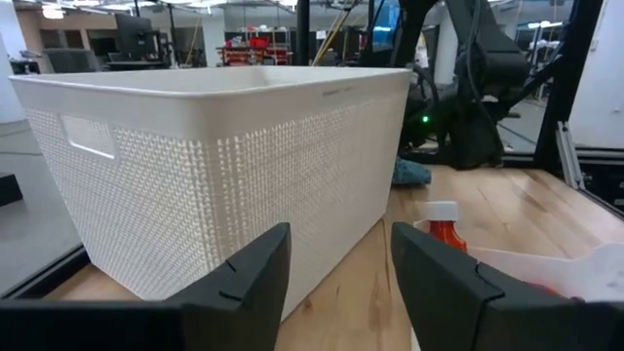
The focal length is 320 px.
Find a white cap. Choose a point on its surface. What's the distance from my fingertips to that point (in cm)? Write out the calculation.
Where the fingertips would meet: at (344, 234), depth ≈ 11.0 cm
White cap: at (439, 210), depth ≈ 29.5 cm
Ahead = object depth - fingertip depth = 29.5 - 11.0 = 18.5 cm
Right of the fingertips ≈ 10.6 cm
Down from the fingertips ≈ 1.0 cm
Straight-line distance = sqrt(ahead^2 + right^2 + down^2) = sqrt(18.5^2 + 10.6^2 + 1.0^2) = 21.3 cm
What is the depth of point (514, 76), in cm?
39.6
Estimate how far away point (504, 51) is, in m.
0.389
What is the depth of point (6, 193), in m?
2.413
